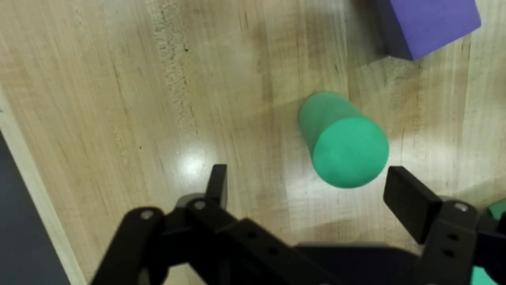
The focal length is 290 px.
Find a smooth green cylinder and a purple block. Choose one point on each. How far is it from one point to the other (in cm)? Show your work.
Smooth green cylinder: pixel (346, 141), depth ~ 14.3 cm
Purple block: pixel (422, 24), depth ~ 15.7 cm
Offset in the image plane ~ 7.8 cm
Depth offset = 15.7 - 14.3 = 1.4 cm
Total distance = sqrt(offset in the image plane**2 + depth offset**2) = sqrt(7.8**2 + 1.4**2) = 7.9 cm
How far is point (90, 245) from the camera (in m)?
0.282
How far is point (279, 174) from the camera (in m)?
0.240
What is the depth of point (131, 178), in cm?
25.3
